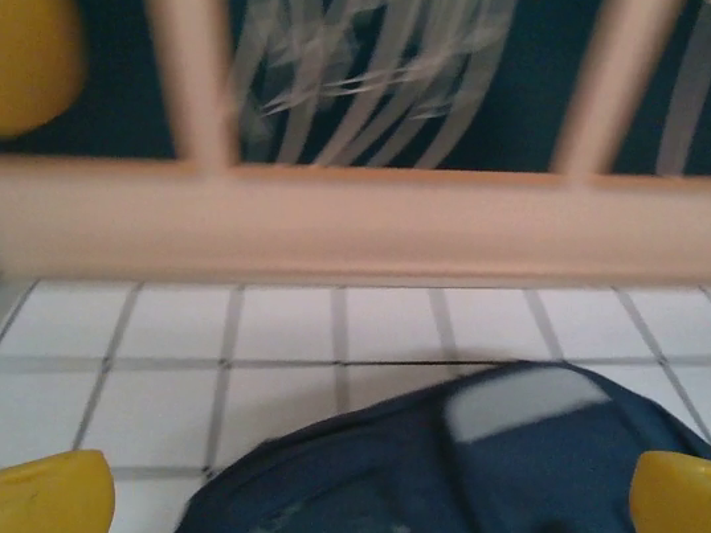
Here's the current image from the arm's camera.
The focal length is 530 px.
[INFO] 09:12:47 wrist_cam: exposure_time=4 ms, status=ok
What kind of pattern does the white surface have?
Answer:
A grid of squares with grey lines
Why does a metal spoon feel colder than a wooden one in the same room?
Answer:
Metal conducts heat away from your hand faster than wood does.
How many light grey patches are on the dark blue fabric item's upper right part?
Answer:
There is one light grey patch there.
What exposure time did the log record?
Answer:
4 ms
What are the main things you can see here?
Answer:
Dark blue fabric item, tiled surface, pale frame, yellow gripper tips
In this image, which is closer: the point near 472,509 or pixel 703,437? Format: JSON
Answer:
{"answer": "point near 472,509"}
